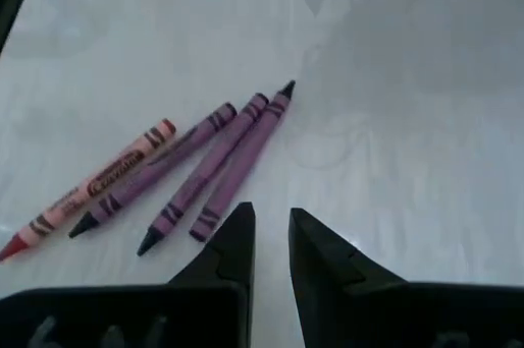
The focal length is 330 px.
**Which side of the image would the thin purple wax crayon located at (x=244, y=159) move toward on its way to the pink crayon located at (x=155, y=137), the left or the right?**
Left

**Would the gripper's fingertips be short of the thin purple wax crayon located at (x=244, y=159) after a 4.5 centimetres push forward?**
Yes

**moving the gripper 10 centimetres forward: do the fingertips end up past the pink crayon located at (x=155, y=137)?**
Yes

